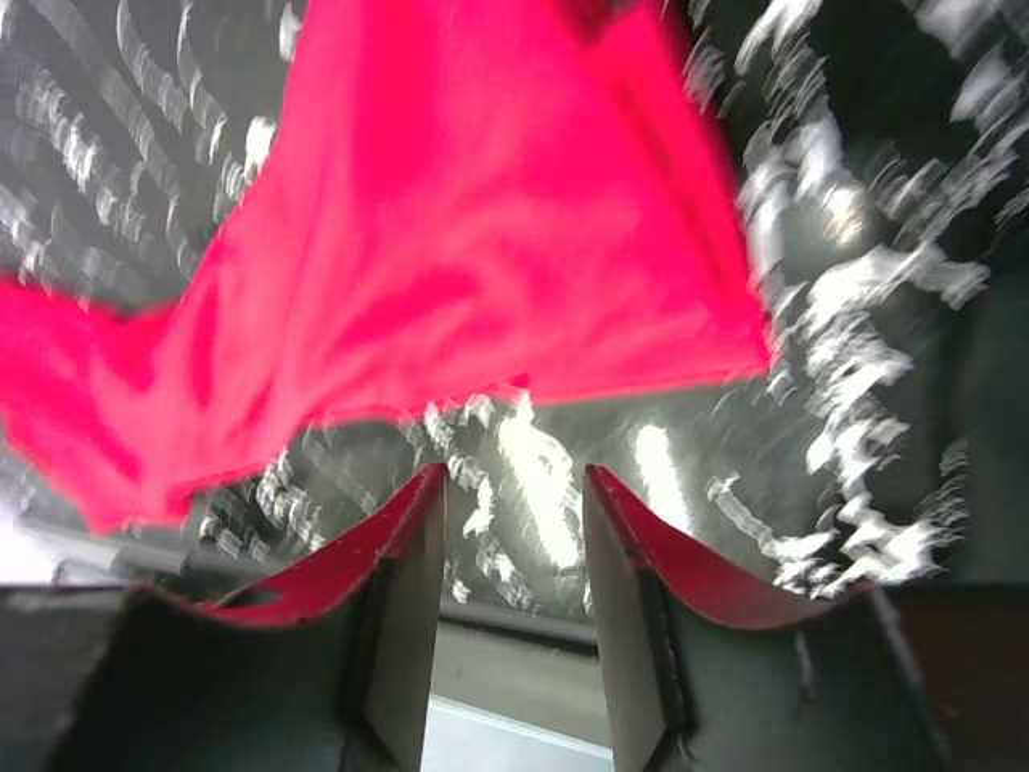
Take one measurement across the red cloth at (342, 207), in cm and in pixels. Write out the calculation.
Actual size: about 14.1 cm
Endpoints: (299, 40), (396, 414)
Size in the image = sqrt((396 - 299)^2 + (414 - 40)^2) = 386 px
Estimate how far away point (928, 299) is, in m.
0.179
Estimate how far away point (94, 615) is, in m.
0.033
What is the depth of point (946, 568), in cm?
23.7
